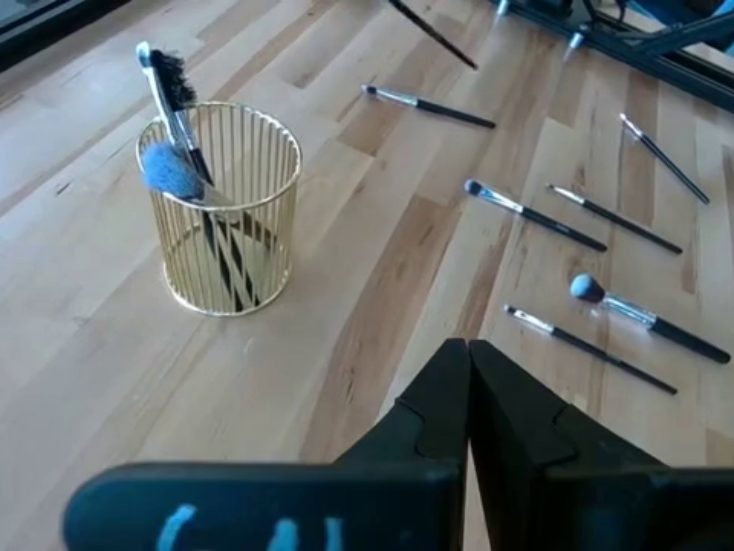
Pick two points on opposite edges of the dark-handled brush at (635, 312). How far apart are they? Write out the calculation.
Real size ≈ 14.8 cm
Edges: (572, 281), (729, 359)
Size in pixels = √((729 - 572)² + (359 - 281)²) = 175 px
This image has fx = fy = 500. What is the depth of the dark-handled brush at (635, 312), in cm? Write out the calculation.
Depth = focal length · real size / size in pixels = 500 · 14.8 / 175 = 42.3 cm
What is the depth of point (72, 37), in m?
0.42
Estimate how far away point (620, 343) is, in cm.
39.0
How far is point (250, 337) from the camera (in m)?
0.31
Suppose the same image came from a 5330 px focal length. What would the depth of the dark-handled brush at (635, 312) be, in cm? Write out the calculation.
Depth = focal length · real size / size in pixels = 5330 · 14.8 / 175 = 450.8 cm
